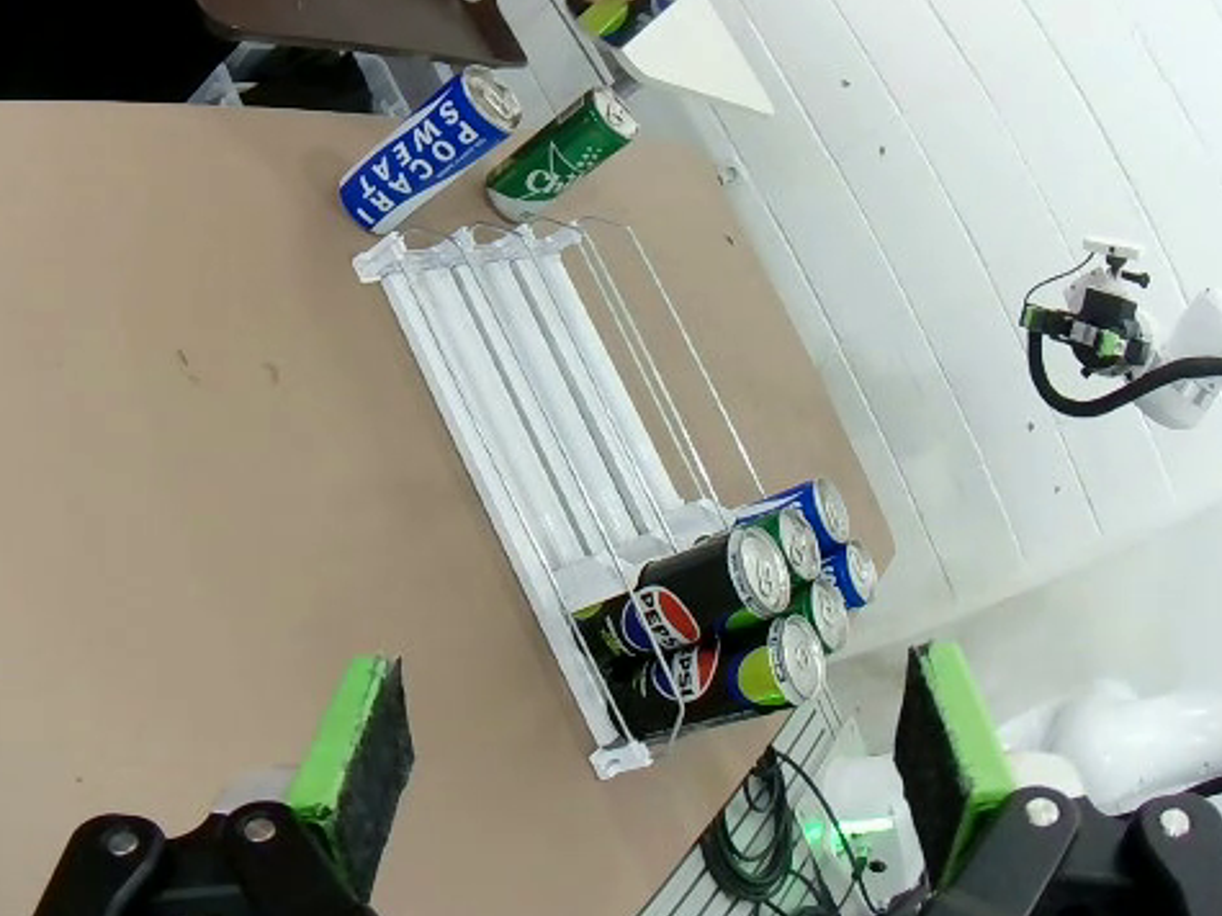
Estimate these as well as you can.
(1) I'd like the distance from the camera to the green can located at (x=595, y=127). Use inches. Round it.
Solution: 27 inches
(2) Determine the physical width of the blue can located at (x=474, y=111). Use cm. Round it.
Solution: 4 centimeters
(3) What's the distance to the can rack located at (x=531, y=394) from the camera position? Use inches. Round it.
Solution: 26 inches
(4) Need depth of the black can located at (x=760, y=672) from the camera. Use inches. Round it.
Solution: 20 inches
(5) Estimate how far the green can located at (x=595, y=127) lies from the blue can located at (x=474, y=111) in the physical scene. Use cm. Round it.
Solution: 16 centimeters
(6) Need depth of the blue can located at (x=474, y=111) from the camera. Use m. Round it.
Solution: 0.55 meters
